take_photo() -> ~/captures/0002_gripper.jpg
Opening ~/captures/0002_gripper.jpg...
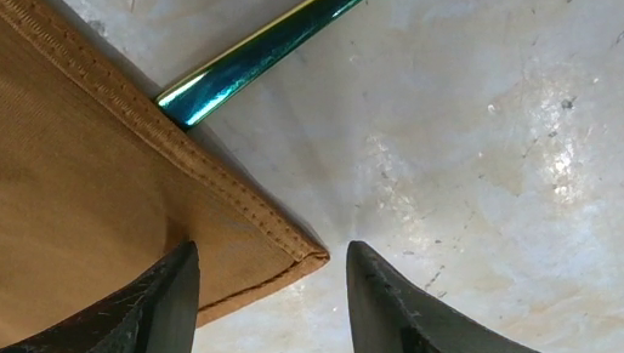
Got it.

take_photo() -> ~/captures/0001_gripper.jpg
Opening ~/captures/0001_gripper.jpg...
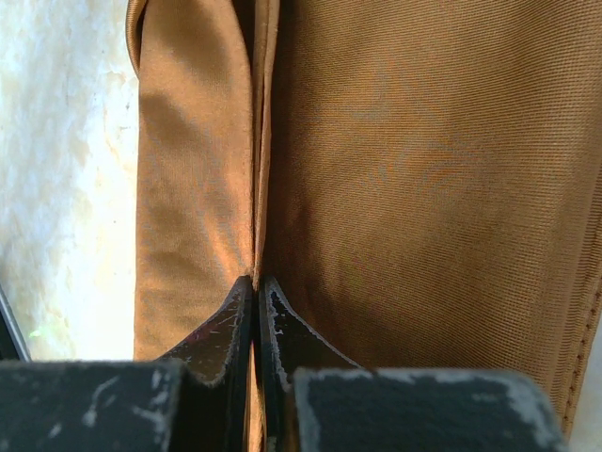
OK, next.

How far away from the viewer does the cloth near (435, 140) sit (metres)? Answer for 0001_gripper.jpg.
0.11 metres.
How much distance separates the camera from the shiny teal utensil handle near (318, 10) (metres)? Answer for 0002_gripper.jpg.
0.11 metres.
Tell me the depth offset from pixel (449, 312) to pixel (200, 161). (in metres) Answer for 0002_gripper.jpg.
0.03 metres.
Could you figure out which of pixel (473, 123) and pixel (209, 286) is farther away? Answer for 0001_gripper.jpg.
Pixel (209, 286).
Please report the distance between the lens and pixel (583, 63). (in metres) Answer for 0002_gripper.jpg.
0.12 metres.
